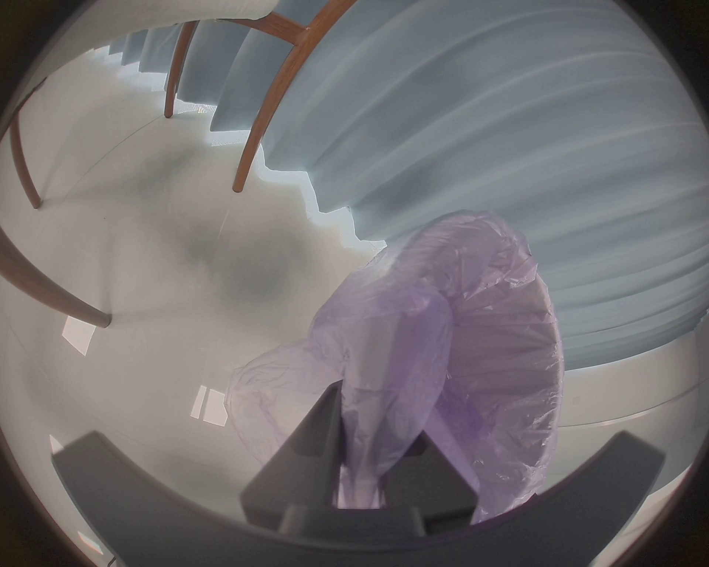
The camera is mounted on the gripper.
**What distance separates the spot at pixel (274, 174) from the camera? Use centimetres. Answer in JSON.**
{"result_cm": 49.9}

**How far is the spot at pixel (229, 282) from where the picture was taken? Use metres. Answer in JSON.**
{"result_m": 0.378}

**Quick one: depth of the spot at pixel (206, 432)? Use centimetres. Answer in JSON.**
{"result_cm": 26.3}

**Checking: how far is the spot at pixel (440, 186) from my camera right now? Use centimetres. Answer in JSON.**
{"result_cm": 41.5}

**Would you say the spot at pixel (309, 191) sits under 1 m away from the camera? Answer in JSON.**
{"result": true}

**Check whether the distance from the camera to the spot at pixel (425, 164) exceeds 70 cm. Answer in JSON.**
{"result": false}

